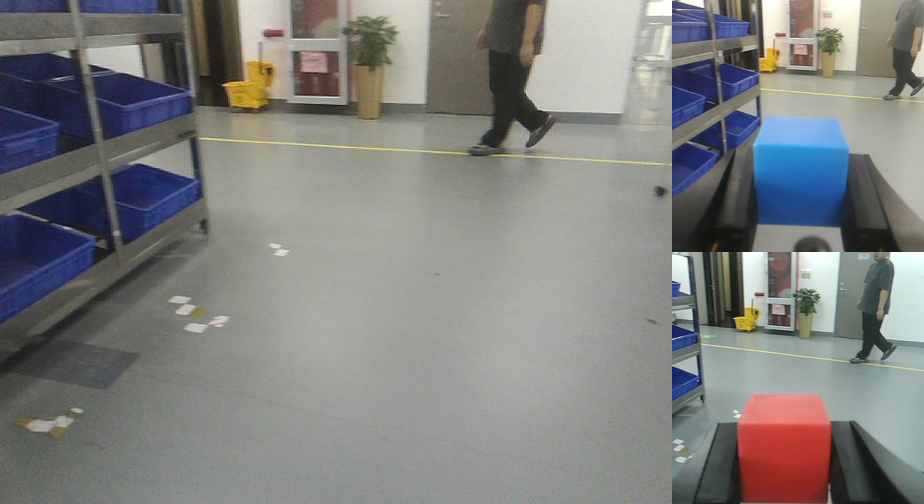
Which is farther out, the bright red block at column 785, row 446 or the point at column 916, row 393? point at column 916, row 393
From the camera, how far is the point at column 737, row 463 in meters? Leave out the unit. 0.09
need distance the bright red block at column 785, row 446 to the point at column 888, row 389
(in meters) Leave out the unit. 2.87
